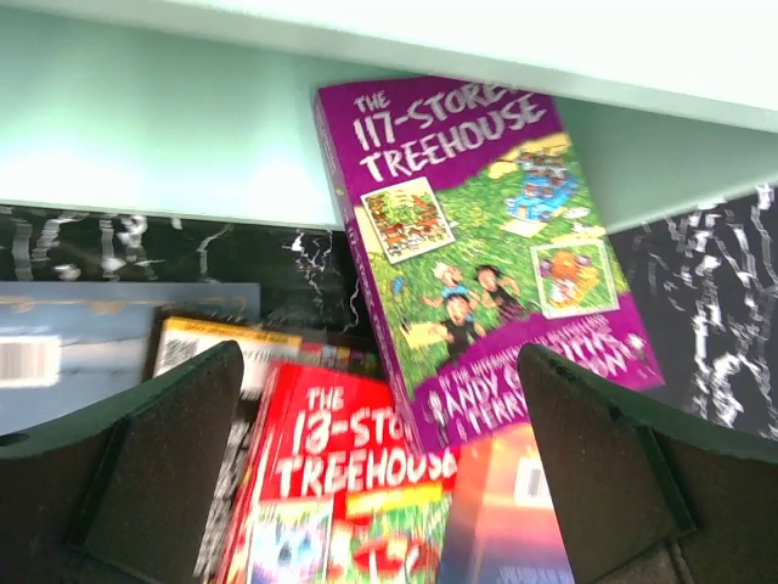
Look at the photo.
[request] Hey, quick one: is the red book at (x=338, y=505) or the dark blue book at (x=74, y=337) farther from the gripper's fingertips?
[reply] the dark blue book
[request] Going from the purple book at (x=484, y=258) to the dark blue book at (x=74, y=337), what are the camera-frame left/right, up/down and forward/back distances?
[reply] left by 20.0 cm; down by 3.9 cm; back by 1.7 cm
